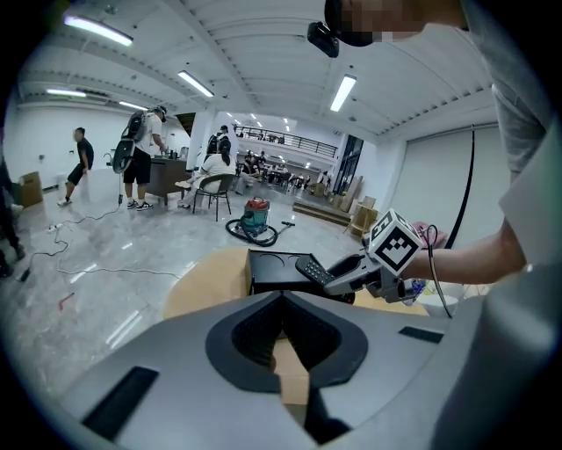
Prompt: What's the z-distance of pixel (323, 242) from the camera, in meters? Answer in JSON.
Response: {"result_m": 2.065}

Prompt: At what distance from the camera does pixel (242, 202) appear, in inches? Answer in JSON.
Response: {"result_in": 119.3}

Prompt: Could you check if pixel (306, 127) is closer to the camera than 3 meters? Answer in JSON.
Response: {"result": false}

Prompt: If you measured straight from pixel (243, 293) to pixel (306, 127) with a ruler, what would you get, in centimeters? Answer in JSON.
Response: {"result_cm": 598.2}

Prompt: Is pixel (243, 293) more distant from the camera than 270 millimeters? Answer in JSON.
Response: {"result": true}

